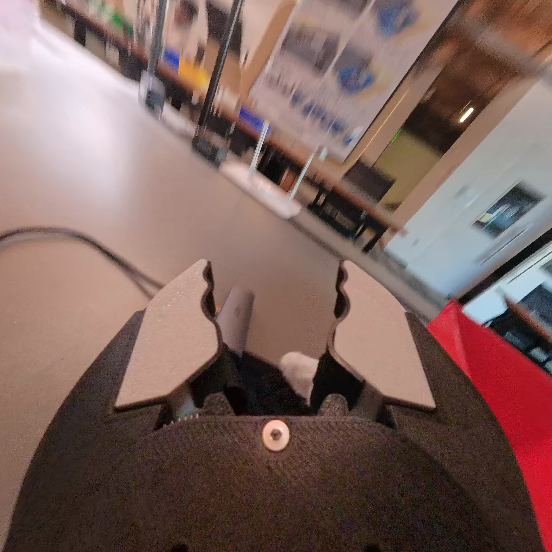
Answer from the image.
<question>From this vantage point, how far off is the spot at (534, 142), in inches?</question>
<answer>About 131 in.</answer>
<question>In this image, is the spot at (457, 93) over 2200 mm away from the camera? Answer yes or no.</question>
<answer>Yes.</answer>
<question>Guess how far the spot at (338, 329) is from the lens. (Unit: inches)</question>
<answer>About 3 in.</answer>
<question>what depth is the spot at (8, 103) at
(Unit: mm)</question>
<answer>About 314 mm.</answer>
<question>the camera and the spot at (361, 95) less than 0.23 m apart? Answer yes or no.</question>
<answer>No.</answer>
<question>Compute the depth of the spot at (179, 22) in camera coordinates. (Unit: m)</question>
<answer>About 2.57 m.</answer>
